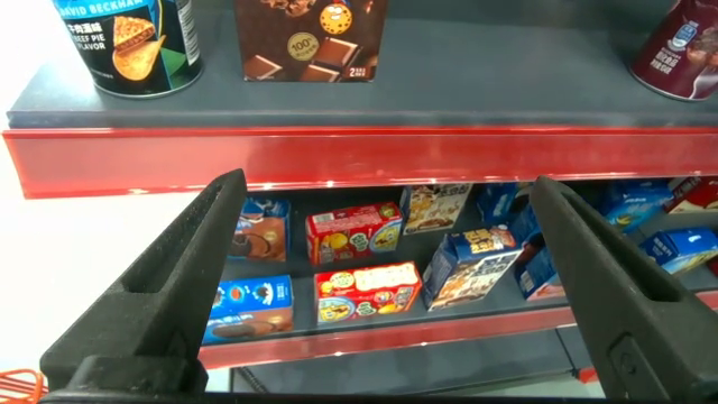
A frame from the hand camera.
Q1. Locate a red lip with one point. Not visible? Then just say "skip".
A1. (x=337, y=152)

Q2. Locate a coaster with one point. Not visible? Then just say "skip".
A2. skip

